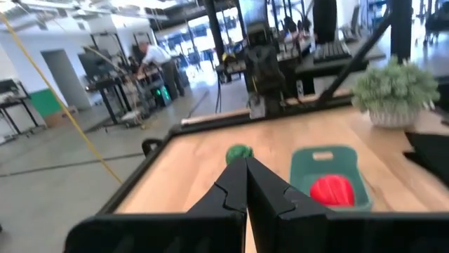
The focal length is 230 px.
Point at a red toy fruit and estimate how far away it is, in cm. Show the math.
Location: (331, 190)
Opposite edges: (310, 191), (353, 191)
Size in pixels = 353 - 310 = 43 px
Physical size ≈ 5.6 cm
Distance from the camera = focal length · physical size / size in pixels = 230 · 5.6 / 43 = 30.0 cm
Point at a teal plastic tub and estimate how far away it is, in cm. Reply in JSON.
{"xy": [318, 161], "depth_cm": 41.4}
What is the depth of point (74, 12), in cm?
489.8
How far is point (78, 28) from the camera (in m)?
5.031
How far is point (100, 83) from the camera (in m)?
3.869
